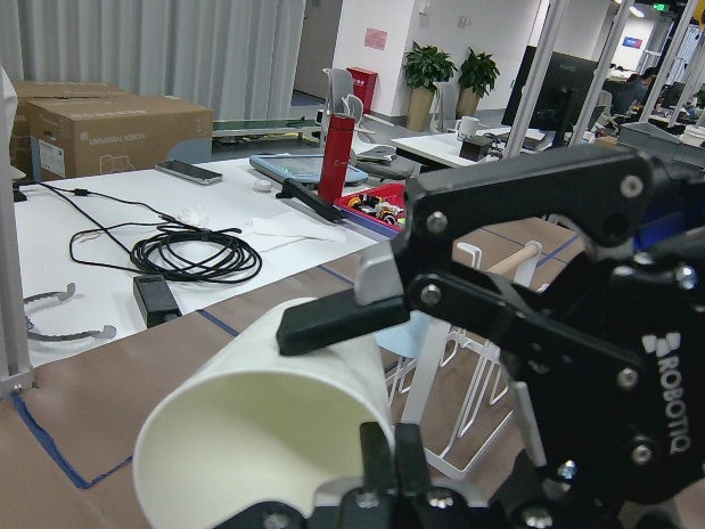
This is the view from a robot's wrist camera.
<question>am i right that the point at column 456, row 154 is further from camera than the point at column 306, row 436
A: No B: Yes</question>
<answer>B: Yes</answer>
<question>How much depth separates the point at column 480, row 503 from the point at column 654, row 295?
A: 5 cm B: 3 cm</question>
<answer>B: 3 cm</answer>
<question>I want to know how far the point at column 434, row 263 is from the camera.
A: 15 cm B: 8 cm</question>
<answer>A: 15 cm</answer>
